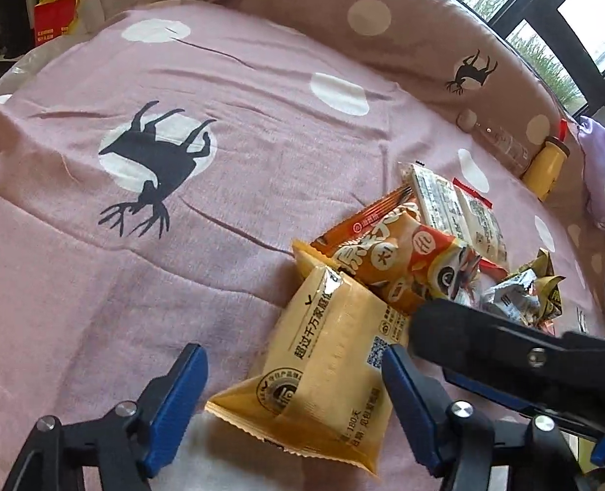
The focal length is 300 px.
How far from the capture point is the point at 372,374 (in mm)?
114

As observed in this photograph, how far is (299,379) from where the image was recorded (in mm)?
102

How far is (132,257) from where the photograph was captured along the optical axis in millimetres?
119

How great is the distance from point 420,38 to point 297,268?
1.504 feet

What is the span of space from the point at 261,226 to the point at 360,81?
0.844ft

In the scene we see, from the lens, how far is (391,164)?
0.794ft

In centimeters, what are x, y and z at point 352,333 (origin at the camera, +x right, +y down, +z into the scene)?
(2.1, 3.6, 11.9)

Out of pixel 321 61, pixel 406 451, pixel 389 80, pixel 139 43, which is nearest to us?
pixel 406 451

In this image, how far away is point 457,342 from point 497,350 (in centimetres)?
1.2

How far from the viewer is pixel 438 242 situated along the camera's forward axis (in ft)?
0.439

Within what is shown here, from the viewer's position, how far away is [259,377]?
10.2 cm

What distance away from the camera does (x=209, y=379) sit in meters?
0.109

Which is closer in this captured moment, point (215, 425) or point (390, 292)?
point (215, 425)

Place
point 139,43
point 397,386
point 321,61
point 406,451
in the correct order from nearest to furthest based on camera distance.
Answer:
1. point 397,386
2. point 406,451
3. point 139,43
4. point 321,61

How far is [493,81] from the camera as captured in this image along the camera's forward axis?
1.313 feet

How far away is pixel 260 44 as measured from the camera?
0.884ft

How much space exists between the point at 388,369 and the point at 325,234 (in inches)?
3.30

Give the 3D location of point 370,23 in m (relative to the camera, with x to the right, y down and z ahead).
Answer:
(0.105, -0.348, 0.369)

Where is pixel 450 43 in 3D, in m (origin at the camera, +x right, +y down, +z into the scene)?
(0.242, -0.341, 0.374)

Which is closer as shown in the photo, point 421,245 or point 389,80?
point 421,245

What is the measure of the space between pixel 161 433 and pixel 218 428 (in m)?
0.043

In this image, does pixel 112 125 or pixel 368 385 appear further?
pixel 112 125

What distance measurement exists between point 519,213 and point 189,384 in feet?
1.471
